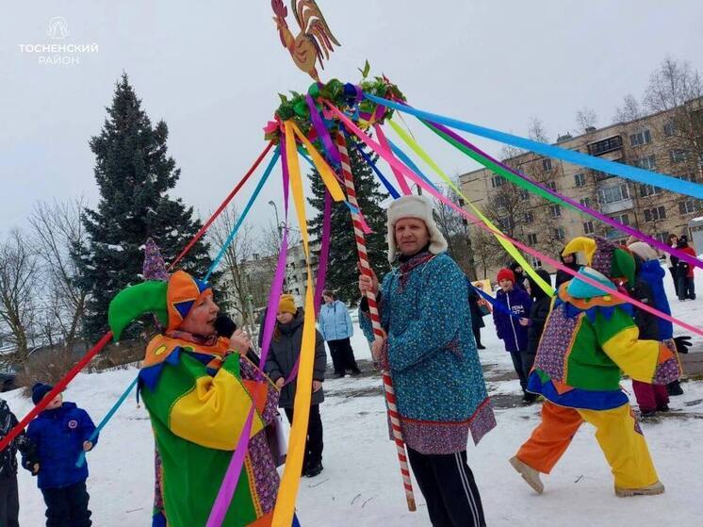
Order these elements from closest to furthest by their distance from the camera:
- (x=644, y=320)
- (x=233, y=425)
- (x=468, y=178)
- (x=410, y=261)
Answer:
(x=233, y=425) < (x=410, y=261) < (x=644, y=320) < (x=468, y=178)

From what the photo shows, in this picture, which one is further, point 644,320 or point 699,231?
point 699,231

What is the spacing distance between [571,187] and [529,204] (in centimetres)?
580

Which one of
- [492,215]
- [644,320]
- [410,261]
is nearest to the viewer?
[410,261]

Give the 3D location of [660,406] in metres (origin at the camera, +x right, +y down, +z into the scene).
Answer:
(2.91, 1.35, 4.58)

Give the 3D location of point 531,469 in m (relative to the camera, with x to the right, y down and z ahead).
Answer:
(1.22, 1.40, 3.29)

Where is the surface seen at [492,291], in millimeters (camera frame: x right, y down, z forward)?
(6873, 1379, 23656)

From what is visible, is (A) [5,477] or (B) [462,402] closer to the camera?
(B) [462,402]

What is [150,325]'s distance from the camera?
16766 mm

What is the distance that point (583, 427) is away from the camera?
14.7ft

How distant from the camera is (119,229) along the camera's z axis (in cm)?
1703

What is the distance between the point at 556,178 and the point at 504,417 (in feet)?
141

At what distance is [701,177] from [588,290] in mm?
27622

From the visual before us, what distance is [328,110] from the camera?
3061mm

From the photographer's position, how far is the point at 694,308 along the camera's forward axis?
9.82m

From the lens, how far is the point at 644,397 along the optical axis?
4480 millimetres

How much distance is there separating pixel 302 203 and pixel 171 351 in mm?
957

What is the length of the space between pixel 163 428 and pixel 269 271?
42.1 meters

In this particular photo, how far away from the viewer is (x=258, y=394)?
219cm

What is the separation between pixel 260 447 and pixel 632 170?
1.97 metres

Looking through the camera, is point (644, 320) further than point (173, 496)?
Yes

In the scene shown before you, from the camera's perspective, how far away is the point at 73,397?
1137 centimetres

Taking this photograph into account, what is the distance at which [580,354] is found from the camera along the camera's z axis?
10.3 feet
